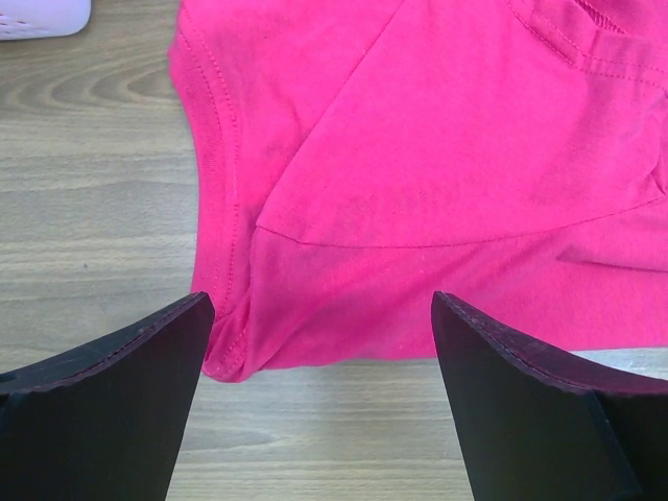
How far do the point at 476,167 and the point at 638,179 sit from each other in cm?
8.5

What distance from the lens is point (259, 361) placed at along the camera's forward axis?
0.745 ft

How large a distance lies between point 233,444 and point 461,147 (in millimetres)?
215

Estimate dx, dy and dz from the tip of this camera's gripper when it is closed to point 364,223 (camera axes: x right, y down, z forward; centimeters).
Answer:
(2.1, -3.4, 7.4)

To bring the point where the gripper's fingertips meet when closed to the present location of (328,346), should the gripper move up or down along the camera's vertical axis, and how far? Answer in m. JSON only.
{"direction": "down", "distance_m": 0.033}

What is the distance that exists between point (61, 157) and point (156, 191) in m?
0.065

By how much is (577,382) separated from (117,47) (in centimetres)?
28.7

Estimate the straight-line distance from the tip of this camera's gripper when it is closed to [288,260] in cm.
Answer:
7.9

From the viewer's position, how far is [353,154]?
22.4 cm

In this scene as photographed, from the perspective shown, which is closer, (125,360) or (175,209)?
(125,360)

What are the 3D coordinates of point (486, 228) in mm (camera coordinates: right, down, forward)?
(80, -15, 218)

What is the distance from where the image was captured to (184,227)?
0.242 metres

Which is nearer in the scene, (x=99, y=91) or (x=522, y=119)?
(x=522, y=119)

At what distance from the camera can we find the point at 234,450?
24.2 cm

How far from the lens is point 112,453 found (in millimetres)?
85

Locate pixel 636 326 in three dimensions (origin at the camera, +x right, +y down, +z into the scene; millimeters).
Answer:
(160, 37, 216)

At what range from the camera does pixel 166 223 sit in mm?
243

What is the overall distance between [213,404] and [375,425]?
9.6 centimetres

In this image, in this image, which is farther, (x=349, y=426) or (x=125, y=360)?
(x=349, y=426)

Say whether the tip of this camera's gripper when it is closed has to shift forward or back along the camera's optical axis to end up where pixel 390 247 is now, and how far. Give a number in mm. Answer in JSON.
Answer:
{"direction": "forward", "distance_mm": 74}

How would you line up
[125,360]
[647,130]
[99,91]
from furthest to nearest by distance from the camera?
[99,91], [647,130], [125,360]

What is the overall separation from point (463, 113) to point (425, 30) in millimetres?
51

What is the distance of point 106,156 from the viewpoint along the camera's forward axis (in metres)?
0.245

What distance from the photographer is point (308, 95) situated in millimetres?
231

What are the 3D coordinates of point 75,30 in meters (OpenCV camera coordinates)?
(-0.153, -0.132, 0.236)

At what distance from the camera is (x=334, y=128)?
0.225m

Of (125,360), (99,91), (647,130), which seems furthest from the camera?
(99,91)
